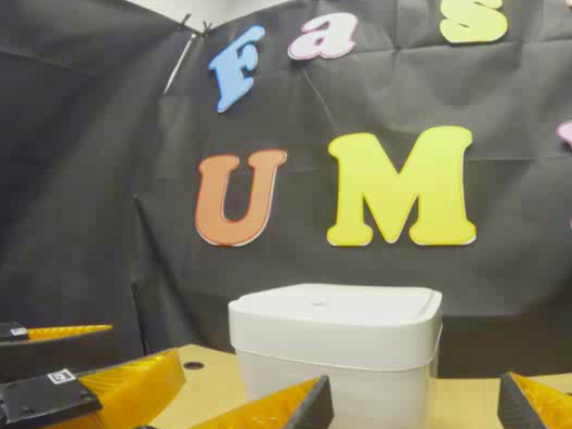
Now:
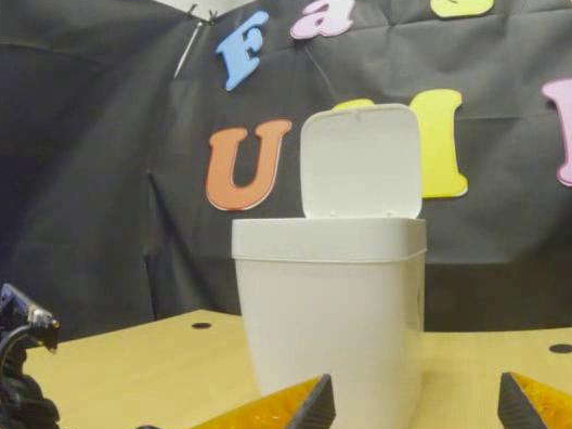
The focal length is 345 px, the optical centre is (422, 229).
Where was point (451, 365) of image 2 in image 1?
[462, 422]
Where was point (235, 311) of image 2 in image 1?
[228, 350]
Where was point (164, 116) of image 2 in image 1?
[152, 136]
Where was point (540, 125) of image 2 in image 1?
[553, 169]
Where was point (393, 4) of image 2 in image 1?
[399, 26]
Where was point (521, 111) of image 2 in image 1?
[534, 152]
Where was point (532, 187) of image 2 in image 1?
[543, 237]
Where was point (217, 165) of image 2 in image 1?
[207, 194]
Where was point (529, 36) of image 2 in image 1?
[543, 67]
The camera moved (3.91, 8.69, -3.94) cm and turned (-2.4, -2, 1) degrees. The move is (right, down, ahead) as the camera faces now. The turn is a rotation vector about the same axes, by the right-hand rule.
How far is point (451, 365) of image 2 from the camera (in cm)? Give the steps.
Same point in image 1: (462, 422)
Lens distortion: too large to triangulate
Depth ≈ 57.5 cm
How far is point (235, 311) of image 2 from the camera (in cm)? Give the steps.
Same point in image 1: (228, 350)
Lens distortion: too large to triangulate
Depth ≈ 88.2 cm
